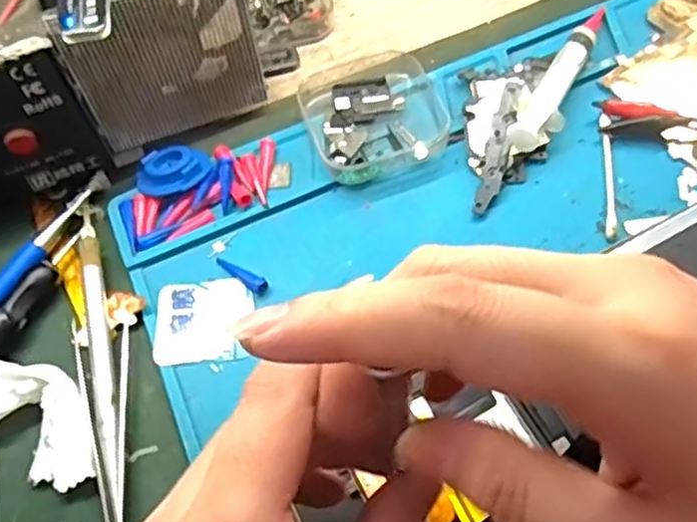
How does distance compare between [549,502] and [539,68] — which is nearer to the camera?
[549,502]

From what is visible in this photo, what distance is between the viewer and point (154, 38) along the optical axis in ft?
0.96

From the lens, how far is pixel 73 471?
0.871 feet

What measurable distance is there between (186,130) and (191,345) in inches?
4.37

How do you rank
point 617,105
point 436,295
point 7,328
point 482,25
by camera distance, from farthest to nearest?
point 482,25, point 617,105, point 7,328, point 436,295

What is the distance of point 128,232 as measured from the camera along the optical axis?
31.7cm

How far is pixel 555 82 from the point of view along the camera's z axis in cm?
32.8

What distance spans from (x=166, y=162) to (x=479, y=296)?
22.3 cm

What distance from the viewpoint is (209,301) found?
0.30 m

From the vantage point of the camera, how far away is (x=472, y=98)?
33.6 cm

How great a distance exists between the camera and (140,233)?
0.32 metres

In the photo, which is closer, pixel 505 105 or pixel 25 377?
pixel 25 377

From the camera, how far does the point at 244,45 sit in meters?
0.32

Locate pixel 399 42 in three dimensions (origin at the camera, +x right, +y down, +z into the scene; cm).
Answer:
(2.8, -12.0, 37.8)

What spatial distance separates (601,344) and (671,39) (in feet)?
0.89

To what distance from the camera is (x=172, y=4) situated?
0.28m

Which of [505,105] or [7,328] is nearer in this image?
[7,328]

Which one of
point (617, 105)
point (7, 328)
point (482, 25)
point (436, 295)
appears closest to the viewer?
point (436, 295)

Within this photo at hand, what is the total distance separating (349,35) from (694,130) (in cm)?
18.4

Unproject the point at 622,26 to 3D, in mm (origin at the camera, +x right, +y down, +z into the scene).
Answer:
(142, -122, 353)

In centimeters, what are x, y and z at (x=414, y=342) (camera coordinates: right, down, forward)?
(1.3, 1.6, 13.9)

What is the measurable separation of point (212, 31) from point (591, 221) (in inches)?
7.53

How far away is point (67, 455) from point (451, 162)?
0.663 feet
